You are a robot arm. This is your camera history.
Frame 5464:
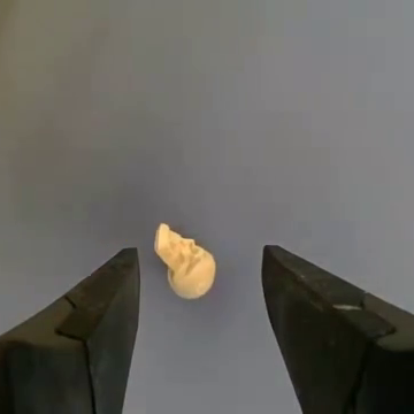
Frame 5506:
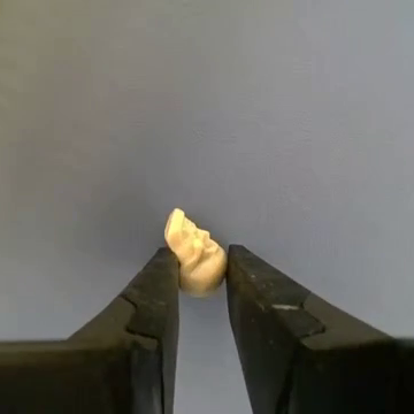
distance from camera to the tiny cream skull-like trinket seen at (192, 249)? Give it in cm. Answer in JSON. {"value_cm": 10.2}
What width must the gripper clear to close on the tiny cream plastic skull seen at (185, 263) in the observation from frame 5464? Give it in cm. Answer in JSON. {"value_cm": 1.4}
